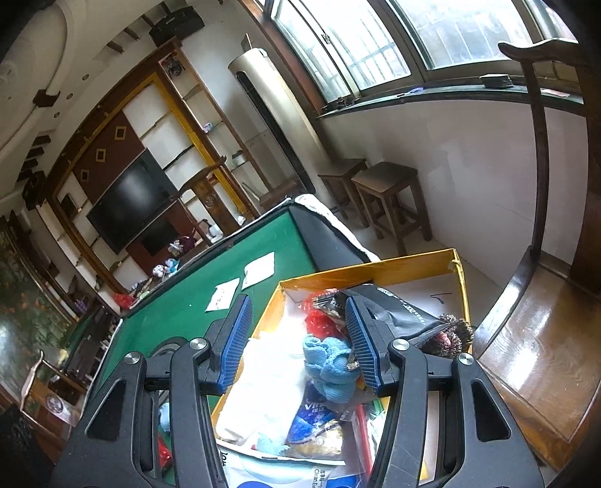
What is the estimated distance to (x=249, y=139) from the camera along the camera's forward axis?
7.308 ft

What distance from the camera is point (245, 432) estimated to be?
0.492 feet

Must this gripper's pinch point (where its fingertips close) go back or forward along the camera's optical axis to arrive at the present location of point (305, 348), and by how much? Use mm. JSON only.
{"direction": "forward", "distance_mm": 44}

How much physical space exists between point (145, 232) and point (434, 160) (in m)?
3.008

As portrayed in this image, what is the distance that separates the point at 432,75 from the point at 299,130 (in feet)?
4.638

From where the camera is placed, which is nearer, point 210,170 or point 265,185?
point 210,170

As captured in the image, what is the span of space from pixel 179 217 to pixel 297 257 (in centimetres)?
248.9

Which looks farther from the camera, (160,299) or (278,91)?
(278,91)

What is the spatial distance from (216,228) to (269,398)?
8.141ft

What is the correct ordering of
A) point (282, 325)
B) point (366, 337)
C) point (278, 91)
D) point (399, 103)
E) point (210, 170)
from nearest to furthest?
point (366, 337), point (282, 325), point (399, 103), point (210, 170), point (278, 91)

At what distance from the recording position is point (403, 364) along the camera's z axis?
0.066 m

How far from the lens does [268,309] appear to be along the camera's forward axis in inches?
11.68

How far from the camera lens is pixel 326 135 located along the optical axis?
202.7 centimetres

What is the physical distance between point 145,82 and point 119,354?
2.654 meters

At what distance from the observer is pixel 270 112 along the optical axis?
5.940 ft

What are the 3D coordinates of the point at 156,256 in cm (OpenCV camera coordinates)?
(-184.3, 14.3, 264.7)

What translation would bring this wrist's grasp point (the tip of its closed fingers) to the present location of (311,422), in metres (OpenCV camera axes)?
(0.011, 0.109, 0.022)

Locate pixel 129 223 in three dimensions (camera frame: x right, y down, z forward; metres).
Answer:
(-2.053, -0.275, 2.298)

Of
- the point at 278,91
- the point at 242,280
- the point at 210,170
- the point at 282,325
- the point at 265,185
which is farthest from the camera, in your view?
the point at 265,185

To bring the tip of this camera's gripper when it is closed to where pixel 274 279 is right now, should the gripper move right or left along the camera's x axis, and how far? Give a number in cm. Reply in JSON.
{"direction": "left", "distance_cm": 4.3}

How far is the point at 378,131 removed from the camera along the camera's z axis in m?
1.200

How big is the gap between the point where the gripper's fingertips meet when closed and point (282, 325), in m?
0.183

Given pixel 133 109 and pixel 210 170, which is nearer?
pixel 210 170

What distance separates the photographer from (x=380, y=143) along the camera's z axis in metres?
1.272

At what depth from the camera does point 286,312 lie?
0.315m

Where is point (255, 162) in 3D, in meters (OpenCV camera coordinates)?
(-0.427, -0.861, 2.275)

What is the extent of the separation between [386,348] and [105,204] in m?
3.196
